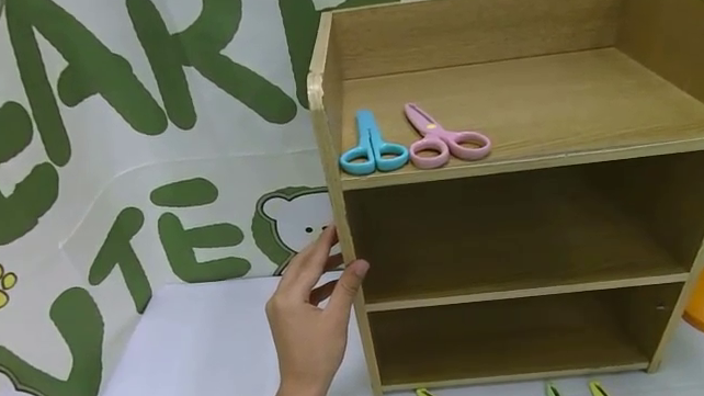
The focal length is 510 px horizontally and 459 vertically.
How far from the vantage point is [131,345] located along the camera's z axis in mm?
696

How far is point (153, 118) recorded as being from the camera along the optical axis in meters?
0.663

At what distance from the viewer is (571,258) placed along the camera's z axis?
0.497 metres

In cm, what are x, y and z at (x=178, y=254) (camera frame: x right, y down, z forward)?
(-26.8, 9.8, 78.7)

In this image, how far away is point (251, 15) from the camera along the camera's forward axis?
590mm

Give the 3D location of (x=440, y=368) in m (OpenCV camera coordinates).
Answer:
(0.100, 0.215, 0.550)

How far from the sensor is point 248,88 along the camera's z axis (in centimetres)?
63.4

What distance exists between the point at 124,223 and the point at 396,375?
0.428m

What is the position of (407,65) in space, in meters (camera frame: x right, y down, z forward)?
(0.063, -0.164, 0.602)

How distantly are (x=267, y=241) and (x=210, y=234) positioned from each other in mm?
85

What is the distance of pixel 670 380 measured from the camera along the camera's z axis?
521mm

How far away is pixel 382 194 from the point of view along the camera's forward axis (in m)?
0.643

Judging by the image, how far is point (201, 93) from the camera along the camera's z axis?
0.639 m

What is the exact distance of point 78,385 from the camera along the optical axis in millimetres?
622
